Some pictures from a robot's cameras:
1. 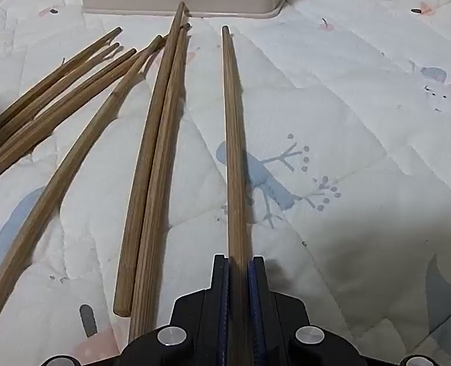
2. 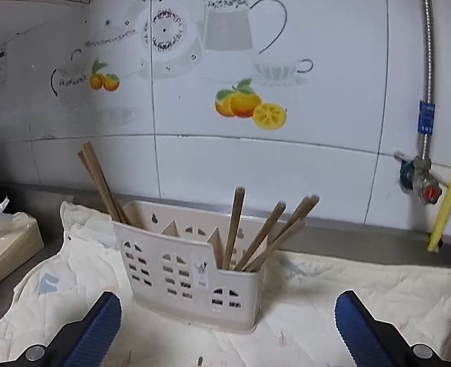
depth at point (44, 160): 52.3 cm
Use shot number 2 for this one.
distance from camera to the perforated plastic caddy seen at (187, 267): 31.2 cm
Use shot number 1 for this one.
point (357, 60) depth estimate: 21.3 cm
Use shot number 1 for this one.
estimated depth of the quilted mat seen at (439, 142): 16.3 cm
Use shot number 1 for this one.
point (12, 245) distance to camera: 13.8 cm
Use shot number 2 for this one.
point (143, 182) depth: 46.8 cm
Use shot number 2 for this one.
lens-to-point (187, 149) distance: 42.5 cm
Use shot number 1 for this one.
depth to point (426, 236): 13.1 cm
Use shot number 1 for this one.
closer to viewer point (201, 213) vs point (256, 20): point (201, 213)
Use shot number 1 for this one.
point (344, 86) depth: 19.5 cm
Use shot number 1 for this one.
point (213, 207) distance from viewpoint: 15.0 cm
